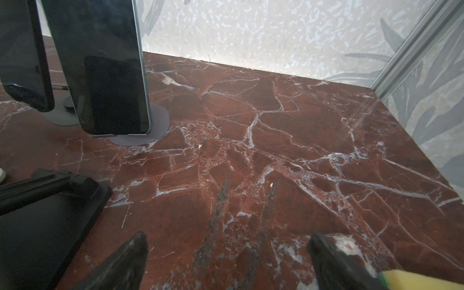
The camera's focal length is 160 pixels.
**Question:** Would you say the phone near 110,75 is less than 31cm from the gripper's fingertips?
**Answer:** Yes

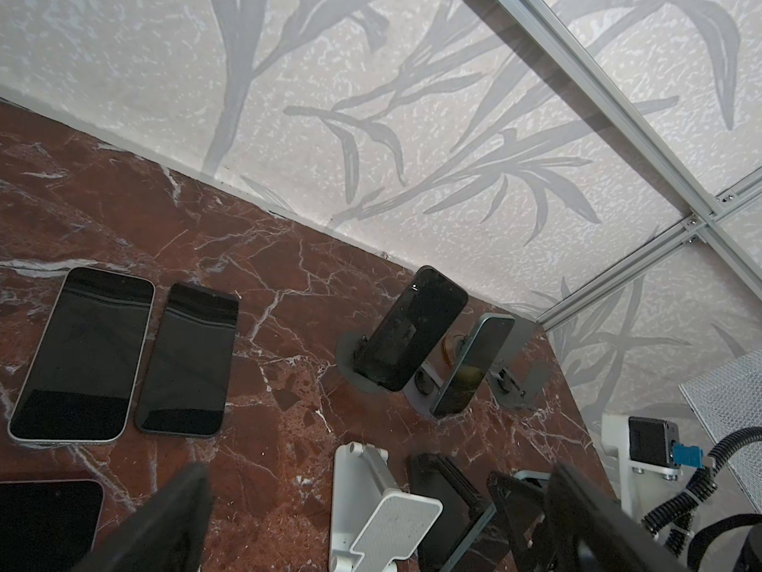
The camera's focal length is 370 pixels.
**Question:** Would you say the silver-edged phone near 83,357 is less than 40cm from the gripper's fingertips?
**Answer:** Yes

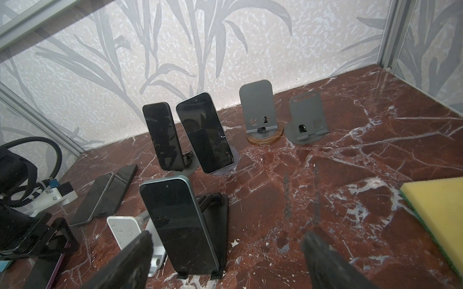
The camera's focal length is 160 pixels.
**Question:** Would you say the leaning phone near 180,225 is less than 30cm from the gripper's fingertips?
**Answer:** Yes

